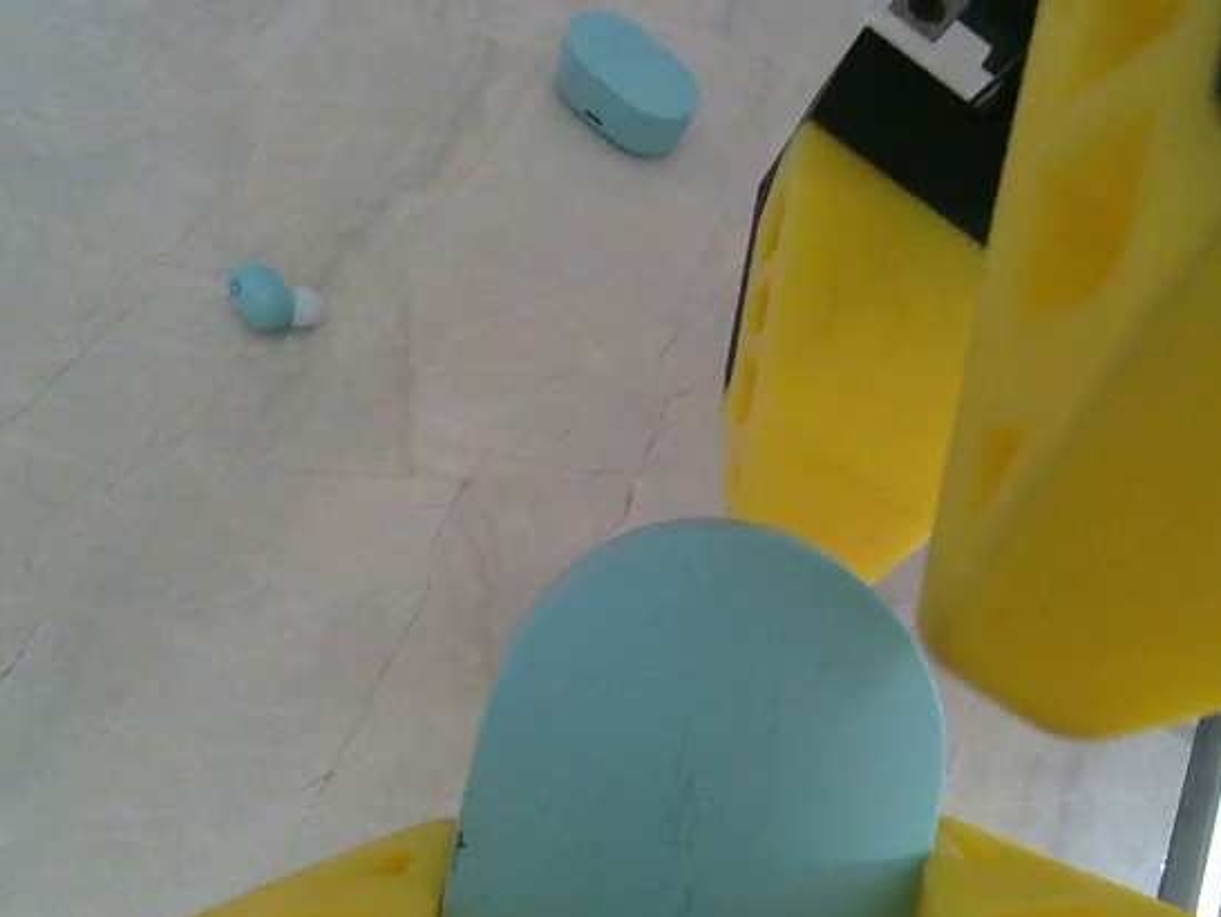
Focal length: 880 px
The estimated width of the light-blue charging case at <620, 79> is 0.056 metres.
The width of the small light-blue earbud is 0.017 metres.
